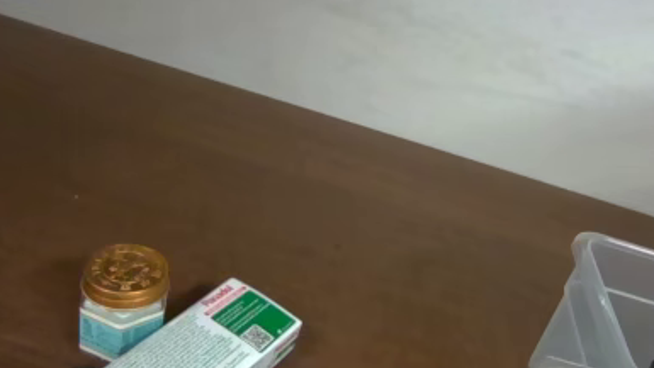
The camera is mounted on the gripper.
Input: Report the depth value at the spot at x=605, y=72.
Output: 56.2 cm.
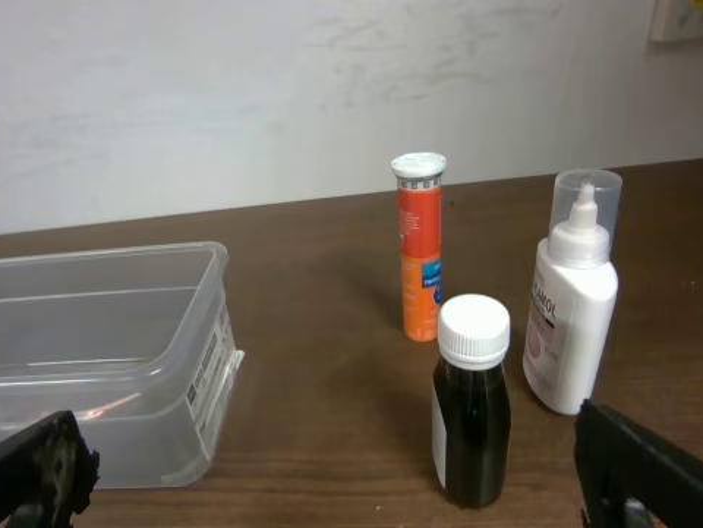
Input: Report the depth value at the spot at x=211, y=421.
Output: 28.2 cm.
